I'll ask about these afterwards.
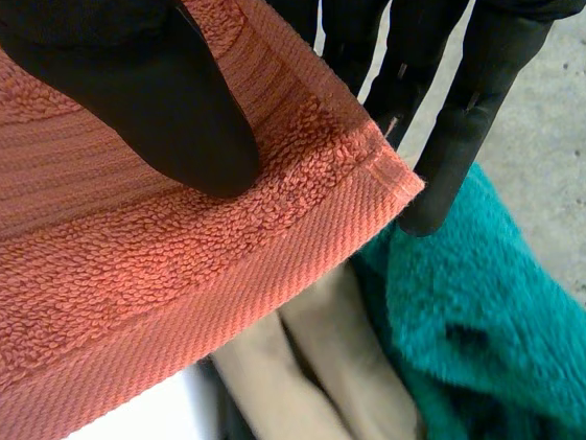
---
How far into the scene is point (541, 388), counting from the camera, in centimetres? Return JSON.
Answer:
{"result_cm": 12.0}
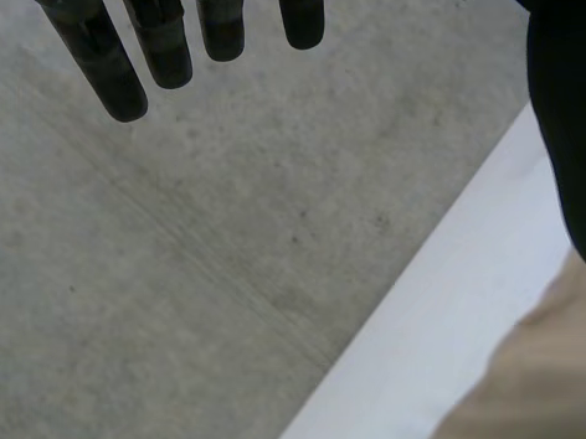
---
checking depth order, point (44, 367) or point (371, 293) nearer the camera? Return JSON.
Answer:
{"result": "point (44, 367)"}
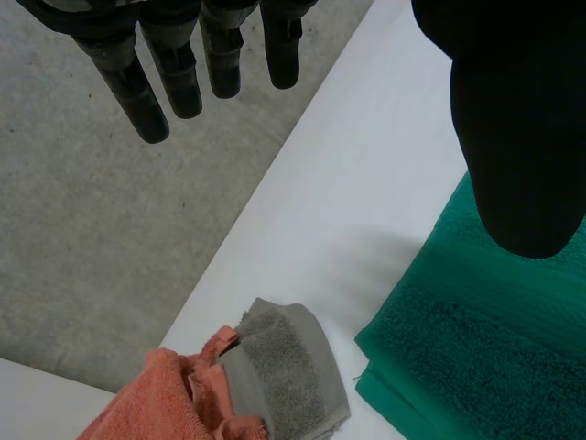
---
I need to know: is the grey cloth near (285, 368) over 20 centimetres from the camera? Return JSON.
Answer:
{"result": true}
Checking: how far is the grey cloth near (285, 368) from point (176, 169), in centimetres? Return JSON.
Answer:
{"result_cm": 45.6}
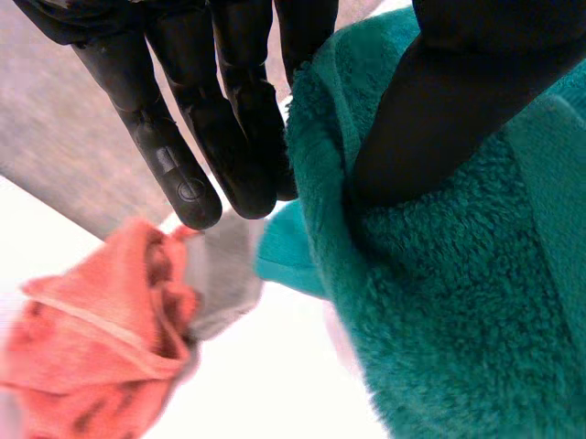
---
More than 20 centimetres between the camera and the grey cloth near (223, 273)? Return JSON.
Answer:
{"result": true}
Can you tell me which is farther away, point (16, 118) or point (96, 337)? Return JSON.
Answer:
{"result": "point (16, 118)"}
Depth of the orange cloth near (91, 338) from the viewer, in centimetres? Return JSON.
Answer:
{"result_cm": 30.4}
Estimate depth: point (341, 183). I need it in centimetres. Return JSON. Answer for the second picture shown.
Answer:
{"result_cm": 71.6}
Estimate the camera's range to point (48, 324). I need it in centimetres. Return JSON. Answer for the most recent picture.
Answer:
{"result_cm": 35.5}
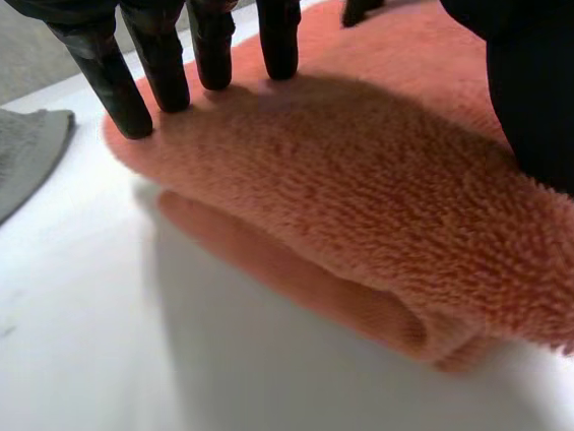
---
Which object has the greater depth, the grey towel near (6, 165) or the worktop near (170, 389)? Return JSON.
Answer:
{"result": "grey towel"}
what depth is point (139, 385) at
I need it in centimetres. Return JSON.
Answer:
{"result_cm": 12.6}
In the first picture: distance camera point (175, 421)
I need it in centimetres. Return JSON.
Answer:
{"result_cm": 18.8}
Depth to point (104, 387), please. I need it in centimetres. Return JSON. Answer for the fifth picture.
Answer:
{"result_cm": 12.8}
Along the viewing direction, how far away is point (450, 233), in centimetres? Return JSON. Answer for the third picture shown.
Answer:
{"result_cm": 25.2}
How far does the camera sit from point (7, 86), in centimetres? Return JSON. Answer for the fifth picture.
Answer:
{"result_cm": 62.4}
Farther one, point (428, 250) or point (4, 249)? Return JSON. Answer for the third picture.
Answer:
{"result": "point (4, 249)"}
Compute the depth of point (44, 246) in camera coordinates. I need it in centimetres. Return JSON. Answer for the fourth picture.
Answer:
{"result_cm": 60.7}
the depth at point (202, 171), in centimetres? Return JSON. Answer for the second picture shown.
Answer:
{"result_cm": 66.2}
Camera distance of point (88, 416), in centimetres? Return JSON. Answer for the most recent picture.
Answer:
{"result_cm": 12.1}
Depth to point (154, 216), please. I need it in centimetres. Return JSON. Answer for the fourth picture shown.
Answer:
{"result_cm": 75.4}
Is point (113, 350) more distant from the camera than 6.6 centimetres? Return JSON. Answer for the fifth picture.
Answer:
{"result": true}
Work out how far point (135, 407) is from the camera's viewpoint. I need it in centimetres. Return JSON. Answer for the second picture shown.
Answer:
{"result_cm": 58.4}
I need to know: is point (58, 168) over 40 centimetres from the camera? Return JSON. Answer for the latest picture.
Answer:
{"result": false}
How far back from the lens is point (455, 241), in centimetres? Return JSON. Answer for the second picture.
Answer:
{"result_cm": 63.2}
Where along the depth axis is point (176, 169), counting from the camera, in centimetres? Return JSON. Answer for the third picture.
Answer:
{"result_cm": 64.4}
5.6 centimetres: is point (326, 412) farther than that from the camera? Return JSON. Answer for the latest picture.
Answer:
{"result": true}
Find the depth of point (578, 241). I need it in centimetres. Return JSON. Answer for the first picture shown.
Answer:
{"result_cm": 49.5}
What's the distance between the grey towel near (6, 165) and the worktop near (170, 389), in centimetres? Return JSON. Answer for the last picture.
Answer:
{"result_cm": 24.7}
